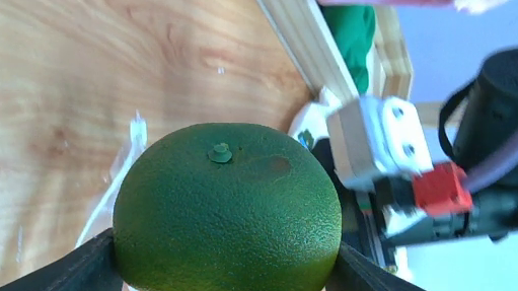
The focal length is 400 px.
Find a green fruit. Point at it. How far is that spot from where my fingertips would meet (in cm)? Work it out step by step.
Where the fingertips would meet: pixel (225, 241), depth ≈ 14.9 cm
Green fruit: pixel (226, 214), depth ≈ 10.6 cm
Forward = object depth − fingertip depth = 10.6 − 14.9 = -4.3 cm
Right of the fingertips ≈ 0.1 cm
Down from the fingertips ≈ -1.3 cm
Distance = √(forward² + right² + down²) = √((-4.3)² + 0.1² + (-1.3)²) = 4.5 cm
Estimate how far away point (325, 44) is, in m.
0.448
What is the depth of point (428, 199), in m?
0.173
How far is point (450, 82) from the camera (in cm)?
77.3
